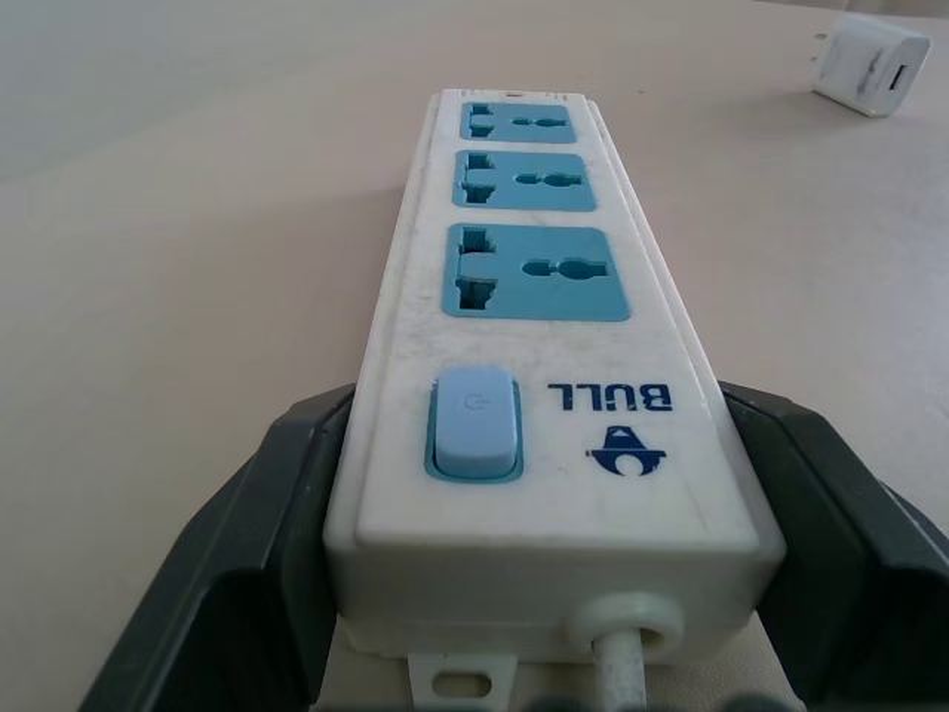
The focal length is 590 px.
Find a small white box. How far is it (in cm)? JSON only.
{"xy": [872, 68], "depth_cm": 27.1}
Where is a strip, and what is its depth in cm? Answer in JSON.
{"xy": [536, 284], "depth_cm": 10.5}
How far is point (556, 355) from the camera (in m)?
0.090
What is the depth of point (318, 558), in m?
0.068
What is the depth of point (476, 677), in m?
0.088
